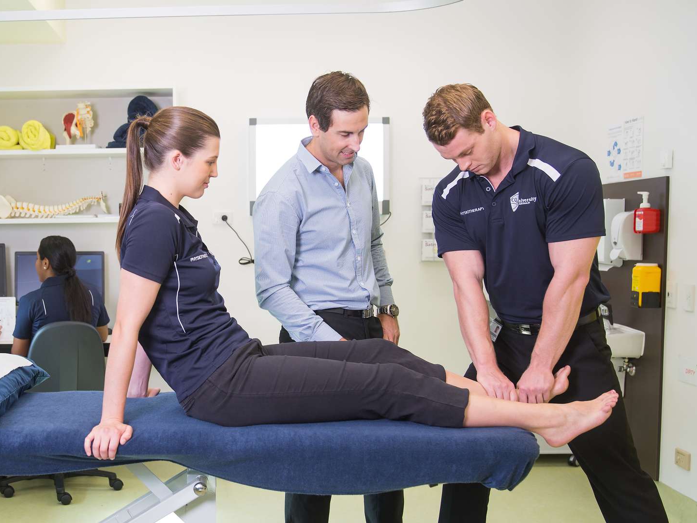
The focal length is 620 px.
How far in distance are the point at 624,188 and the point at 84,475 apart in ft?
9.37

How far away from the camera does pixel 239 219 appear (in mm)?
3356

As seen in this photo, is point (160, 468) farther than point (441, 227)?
Yes

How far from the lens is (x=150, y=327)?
1372mm

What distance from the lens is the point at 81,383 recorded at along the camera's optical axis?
101 inches

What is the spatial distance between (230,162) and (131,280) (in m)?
2.14

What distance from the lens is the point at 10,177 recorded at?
3313 mm

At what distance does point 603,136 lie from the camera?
3171 millimetres

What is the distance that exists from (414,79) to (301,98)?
0.62m

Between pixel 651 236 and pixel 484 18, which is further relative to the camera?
pixel 484 18

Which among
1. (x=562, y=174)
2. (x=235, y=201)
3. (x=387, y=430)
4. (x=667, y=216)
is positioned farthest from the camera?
(x=235, y=201)

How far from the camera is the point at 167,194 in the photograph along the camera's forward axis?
143cm

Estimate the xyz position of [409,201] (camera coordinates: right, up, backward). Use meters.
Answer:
(0.33, 0.33, -3.43)

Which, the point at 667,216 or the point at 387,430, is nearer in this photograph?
the point at 387,430

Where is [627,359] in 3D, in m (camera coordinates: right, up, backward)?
(1.25, -0.44, -2.86)

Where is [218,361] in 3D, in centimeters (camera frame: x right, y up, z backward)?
(-29, -22, -136)

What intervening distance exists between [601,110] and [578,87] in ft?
1.02

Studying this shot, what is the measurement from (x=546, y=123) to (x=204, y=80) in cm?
189

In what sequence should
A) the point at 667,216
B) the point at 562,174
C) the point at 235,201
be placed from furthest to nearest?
the point at 235,201 → the point at 667,216 → the point at 562,174

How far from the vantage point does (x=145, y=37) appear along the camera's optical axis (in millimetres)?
3284

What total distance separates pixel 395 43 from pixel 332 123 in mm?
1975

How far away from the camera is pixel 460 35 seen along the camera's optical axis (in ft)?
11.2

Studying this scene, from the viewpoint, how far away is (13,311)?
3084 millimetres
